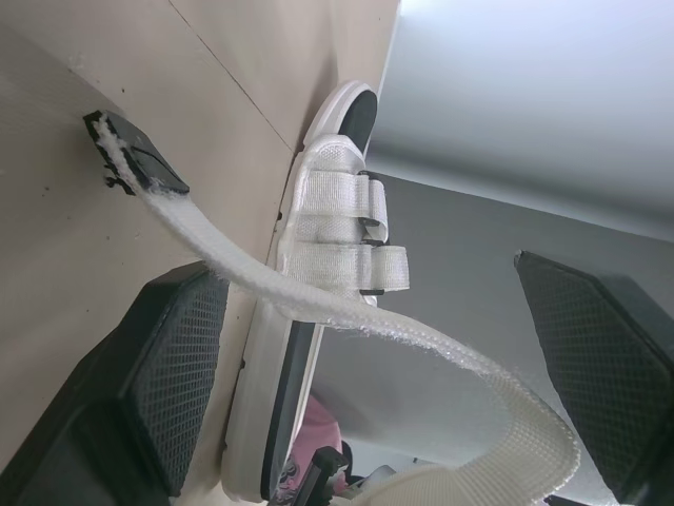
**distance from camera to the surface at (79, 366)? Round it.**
About 6 centimeters

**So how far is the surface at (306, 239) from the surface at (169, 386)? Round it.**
About 16 centimeters

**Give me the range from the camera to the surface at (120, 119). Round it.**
About 9 centimeters

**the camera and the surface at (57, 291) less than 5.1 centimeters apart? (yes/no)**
No

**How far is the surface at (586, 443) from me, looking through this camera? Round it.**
About 8 centimeters

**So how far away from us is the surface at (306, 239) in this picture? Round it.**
About 23 centimeters

